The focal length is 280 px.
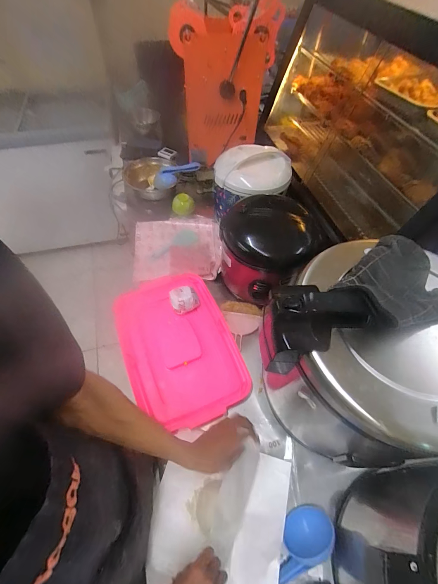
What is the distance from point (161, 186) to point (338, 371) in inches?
38.69

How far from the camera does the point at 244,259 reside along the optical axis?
71.0 cm

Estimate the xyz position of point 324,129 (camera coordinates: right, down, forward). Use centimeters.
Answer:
(38.6, -59.5, 102.2)

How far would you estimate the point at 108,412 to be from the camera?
404 millimetres

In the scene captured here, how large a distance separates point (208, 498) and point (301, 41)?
4.085ft

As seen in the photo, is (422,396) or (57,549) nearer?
(57,549)

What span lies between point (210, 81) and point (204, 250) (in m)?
0.646

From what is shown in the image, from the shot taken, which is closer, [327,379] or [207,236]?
[327,379]

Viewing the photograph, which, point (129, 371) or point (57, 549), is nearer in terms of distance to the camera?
point (57, 549)

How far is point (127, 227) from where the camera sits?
3.779 ft

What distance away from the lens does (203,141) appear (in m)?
1.225

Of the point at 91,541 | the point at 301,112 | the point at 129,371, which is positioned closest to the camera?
the point at 91,541

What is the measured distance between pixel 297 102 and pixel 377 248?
0.874 metres

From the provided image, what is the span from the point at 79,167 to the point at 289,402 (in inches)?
60.92

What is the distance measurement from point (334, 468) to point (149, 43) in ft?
5.919

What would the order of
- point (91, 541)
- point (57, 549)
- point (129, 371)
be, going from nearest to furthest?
point (57, 549) → point (91, 541) → point (129, 371)

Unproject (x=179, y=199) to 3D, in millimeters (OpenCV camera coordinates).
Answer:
(-149, -354, 1064)

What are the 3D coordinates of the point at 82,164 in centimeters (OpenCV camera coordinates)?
(-72.9, -67.8, 148.2)

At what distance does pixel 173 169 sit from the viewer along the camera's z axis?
1118 mm

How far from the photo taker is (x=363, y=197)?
93.7 centimetres

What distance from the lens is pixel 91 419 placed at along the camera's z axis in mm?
392

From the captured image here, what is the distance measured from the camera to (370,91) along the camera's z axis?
74.7 centimetres

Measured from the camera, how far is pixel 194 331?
2.640 ft
